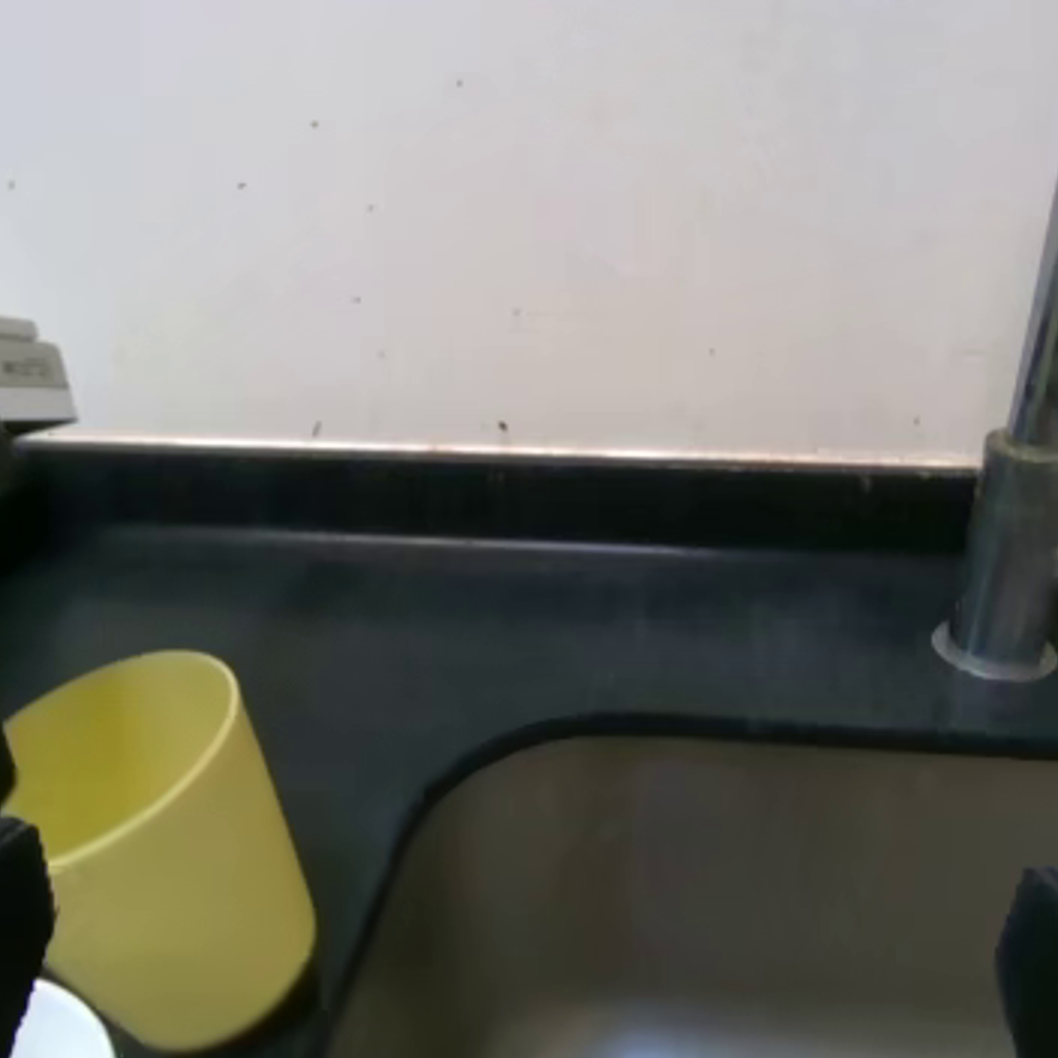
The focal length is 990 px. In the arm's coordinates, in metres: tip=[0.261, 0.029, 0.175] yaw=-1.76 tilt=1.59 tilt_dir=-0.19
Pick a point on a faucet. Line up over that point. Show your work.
Faucet: pixel (1047, 539)
Spot straight below the gripper: below the picture
Error right in the picture ≈ 0.192 m
Error up in the picture ≈ 0.270 m
Picture right, in the arm's axes = (cos(yaw), sin(yaw)) = (cos(-1.76), sin(-1.76)) = (-0.188, -0.982)
Picture up, in the arm's axes = (-sin(yaw), cos(yaw)) = (0.982, -0.188)
Move = error right * picture right + error up * picture up = 0.192 * (-0.188, -0.982) + 0.270 * (0.982, -0.188) = (0.229, -0.239) m
Goal = tip + move = (0.261, 0.029) + (0.229, -0.239) = (0.490, -0.210) m
Distance to move = sqrt(0.229^2 + (-0.239)^2) = 0.331 m
Lined up already (within 0.02 m)? 0.331 >= 0.02, so no
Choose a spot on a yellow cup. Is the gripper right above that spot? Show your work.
Yellow cup: pixel (151, 731)
Spot straight below the gripper: below the picture
Error right in the picture ≈ -0.115 m
Error up in the picture ≈ 0.148 m
Picture right, in the arm's axes = (cos(yaw), sin(yaw)) = (cos(-1.76), sin(-1.76)) = (-0.188, -0.982)
Picture up, in the arm's axes = (-sin(yaw), cos(yaw)) = (0.982, -0.188)
Move = error right * picture right + error up * picture up = -0.115 * (-0.188, -0.982) + 0.148 * (0.982, -0.188) = (0.167, 0.085) m
Goal = tip + move = (0.261, 0.029) + (0.167, 0.085) = (0.428, 0.114) m
Distance to move = sqrt(0.167^2 + 0.085^2) = 0.187 m
Lined up (within 0.02 m)? 0.187 >= 0.02, so no
